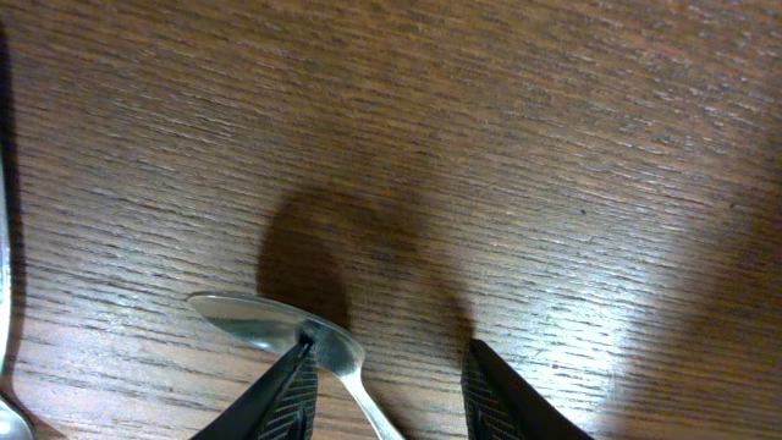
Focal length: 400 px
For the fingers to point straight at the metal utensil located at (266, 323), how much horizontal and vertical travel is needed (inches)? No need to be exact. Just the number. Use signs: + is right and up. -1, 0
